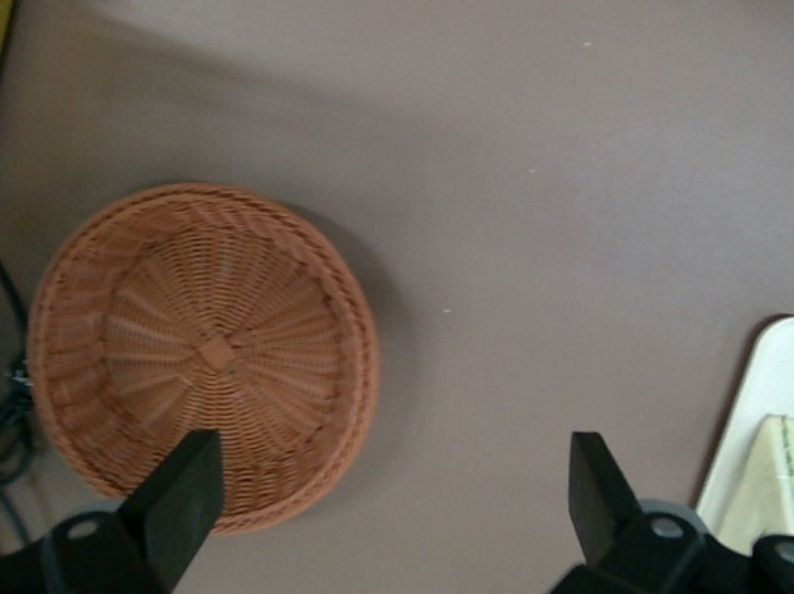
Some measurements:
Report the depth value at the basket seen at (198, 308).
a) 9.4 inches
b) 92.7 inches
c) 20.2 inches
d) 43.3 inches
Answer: c) 20.2 inches
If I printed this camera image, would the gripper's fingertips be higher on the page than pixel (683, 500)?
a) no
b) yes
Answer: b) yes
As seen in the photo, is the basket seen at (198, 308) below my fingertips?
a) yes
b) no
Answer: b) no
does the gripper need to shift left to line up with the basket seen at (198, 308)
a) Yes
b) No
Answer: a) Yes
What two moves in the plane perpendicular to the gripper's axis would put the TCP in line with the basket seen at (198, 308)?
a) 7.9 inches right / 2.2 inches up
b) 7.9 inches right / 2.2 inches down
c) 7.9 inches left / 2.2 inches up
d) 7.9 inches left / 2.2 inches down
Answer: d) 7.9 inches left / 2.2 inches down
